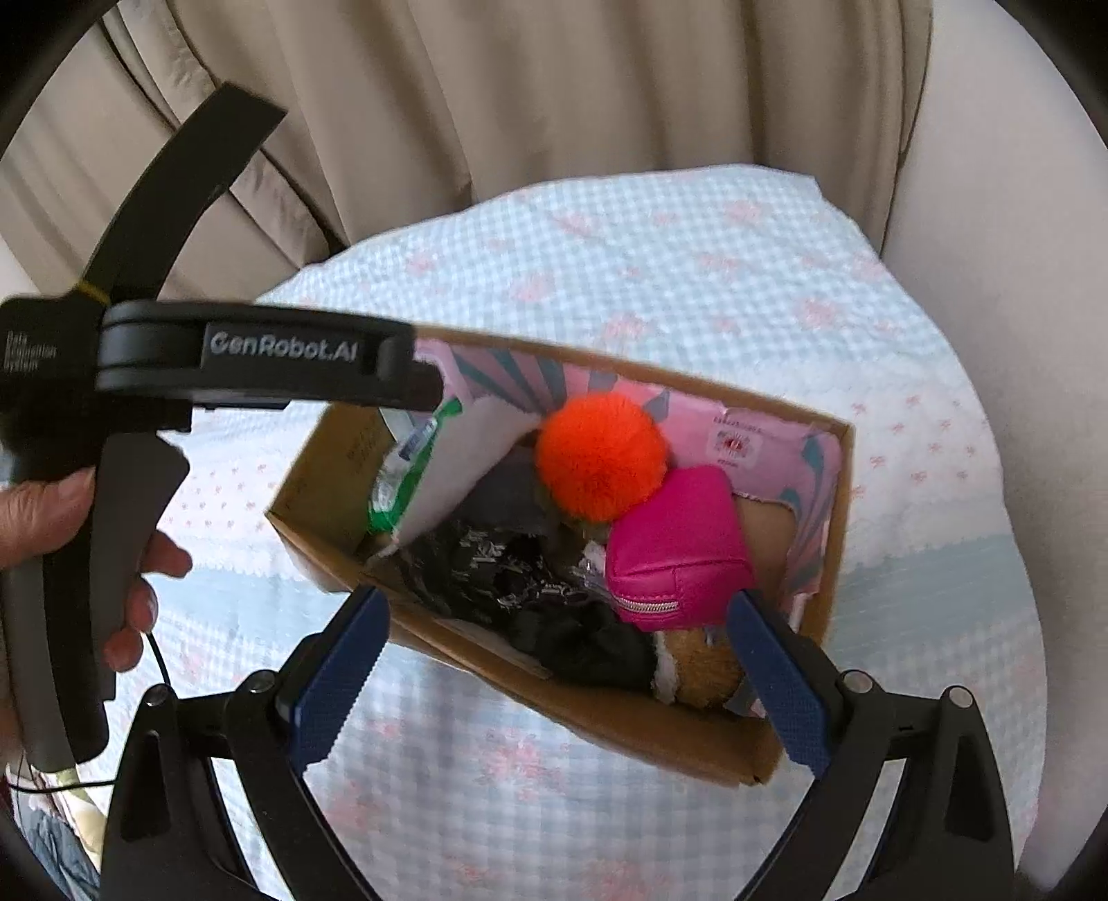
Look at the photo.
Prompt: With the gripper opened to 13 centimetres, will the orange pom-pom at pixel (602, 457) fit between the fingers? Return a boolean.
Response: true

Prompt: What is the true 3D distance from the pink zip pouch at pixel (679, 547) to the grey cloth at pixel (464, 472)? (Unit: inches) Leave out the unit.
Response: 4.8

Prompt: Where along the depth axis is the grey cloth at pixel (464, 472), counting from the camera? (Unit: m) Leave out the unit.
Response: 0.232

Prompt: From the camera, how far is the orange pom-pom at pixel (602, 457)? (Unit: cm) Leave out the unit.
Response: 22.0

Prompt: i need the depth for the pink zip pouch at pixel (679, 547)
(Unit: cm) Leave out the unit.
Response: 18.1

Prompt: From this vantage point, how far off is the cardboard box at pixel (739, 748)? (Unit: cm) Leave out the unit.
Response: 13.2

